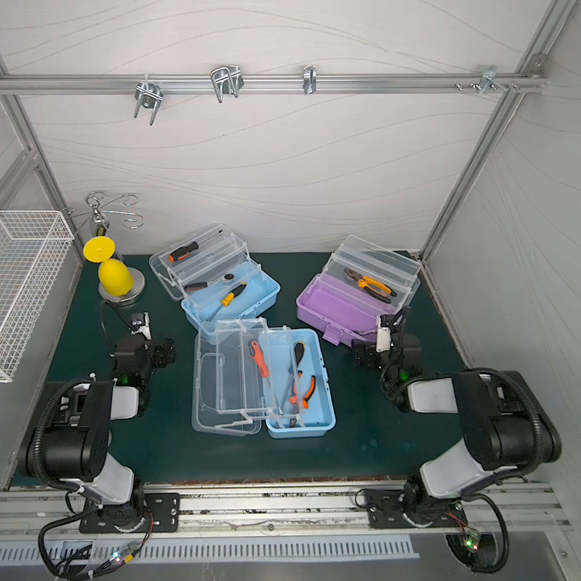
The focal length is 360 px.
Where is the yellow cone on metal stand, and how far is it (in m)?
(119, 284), 0.971 m
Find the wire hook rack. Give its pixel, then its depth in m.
(96, 214), 0.917 m
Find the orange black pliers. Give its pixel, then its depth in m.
(374, 288), 1.058 m
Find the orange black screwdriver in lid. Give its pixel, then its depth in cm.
(182, 253), 103.5 cm
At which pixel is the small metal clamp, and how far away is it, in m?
(309, 83), 0.797 m
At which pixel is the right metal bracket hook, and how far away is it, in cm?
(489, 79), 78.5 cm
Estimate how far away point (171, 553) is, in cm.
70.7
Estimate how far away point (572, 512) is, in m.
0.75
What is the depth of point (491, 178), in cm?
96.7
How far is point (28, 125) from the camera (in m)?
0.90
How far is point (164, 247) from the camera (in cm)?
107.6
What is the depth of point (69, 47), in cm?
78.7
